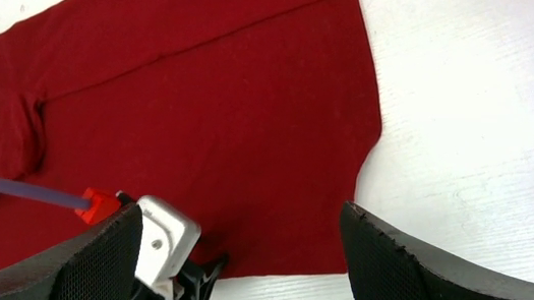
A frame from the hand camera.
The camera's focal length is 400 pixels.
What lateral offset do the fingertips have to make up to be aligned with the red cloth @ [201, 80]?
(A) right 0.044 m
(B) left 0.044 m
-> B
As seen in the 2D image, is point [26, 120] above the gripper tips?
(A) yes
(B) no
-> A
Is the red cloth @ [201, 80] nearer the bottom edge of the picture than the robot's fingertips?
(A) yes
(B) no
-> B
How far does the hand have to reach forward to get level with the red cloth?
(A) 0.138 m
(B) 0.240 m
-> B
